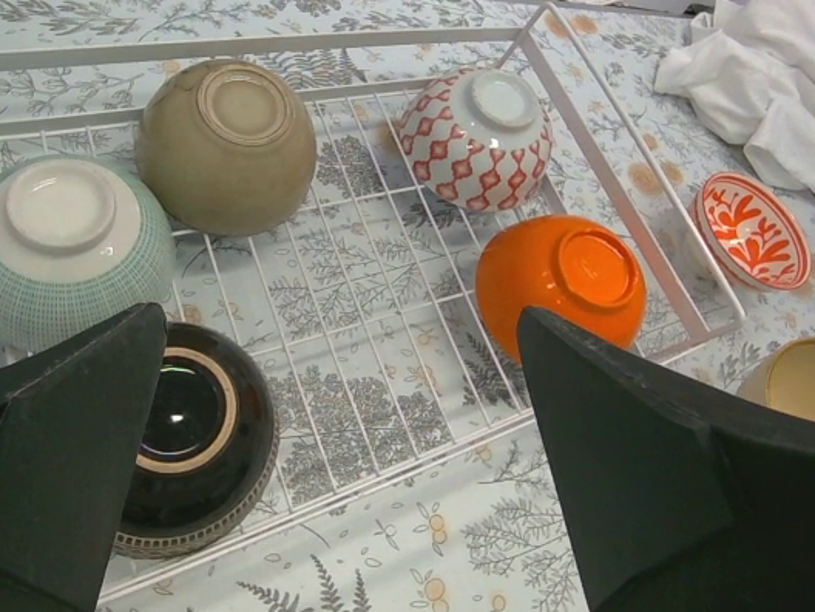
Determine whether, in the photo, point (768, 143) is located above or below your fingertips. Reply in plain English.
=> Point (768, 143) appears above the fingertips in the photo.
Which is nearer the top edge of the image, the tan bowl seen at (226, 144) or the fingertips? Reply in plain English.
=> The tan bowl seen at (226, 144) is closer to the top edge than the fingertips.
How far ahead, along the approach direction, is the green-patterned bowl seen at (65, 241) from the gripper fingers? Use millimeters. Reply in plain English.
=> Measured along the approach axis, the fingertips are short of the green-patterned bowl seen at (65, 241) by 97mm.
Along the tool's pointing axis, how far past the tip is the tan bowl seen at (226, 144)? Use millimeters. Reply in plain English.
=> The axial distance from the jaws to the tan bowl seen at (226, 144) is 168mm.
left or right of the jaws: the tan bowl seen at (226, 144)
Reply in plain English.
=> To line up with the tan bowl seen at (226, 144), the gripper must shift left.
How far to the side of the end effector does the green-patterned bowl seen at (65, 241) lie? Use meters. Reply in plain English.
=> To line the gripper up with the green-patterned bowl seen at (65, 241), it needs to move 0.129m to the left.
